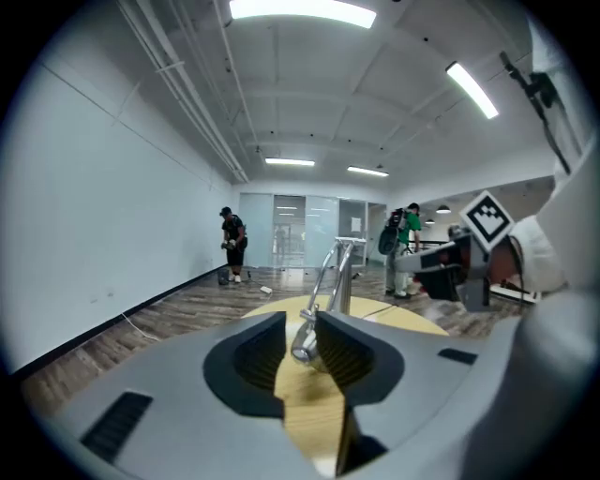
What's the spatial distance between the surface at (x=326, y=286) and the surface at (x=323, y=217) (metres)? Answer in a sentence.
Answer:
The 3D distance between the surface at (x=326, y=286) and the surface at (x=323, y=217) comes to 2.61 m.
For this image, is the surface at (x=256, y=237) less than 3 m away from the camera? Answer yes or no.
Answer:
No.
I want to know how far the surface at (x=422, y=255) is from the camera. Give it in metres. Answer in a sentence.
Answer:
The surface at (x=422, y=255) has a depth from the camera of 0.16 m.
How far is the surface at (x=212, y=273) located from the surface at (x=355, y=135) (metres)? Answer in a sentence.
Answer:
The segment joining the surface at (x=212, y=273) and the surface at (x=355, y=135) has a length of 5.34 m.
distance camera the surface at (x=210, y=259)
Give it in metres. Answer in a sentence.
Answer:
Along the camera's viewing axis, the surface at (x=210, y=259) is 3.13 m out.
Distance of the surface at (x=326, y=286) from camera < 3.9 m? Answer yes or no.
Answer:
Yes.
How much more remote from the camera is the surface at (x=323, y=217) than the surface at (x=355, y=135) (metres)? Answer in a sentence.
Answer:
The range offset of the surface at (x=323, y=217) beyond the surface at (x=355, y=135) is 1.50 m.
How far is the surface at (x=422, y=255) away from the surface at (x=256, y=237) (metres)? Answer in a sentence.
Answer:
The Euclidean distance from the surface at (x=422, y=255) to the surface at (x=256, y=237) measures 4.66 m.
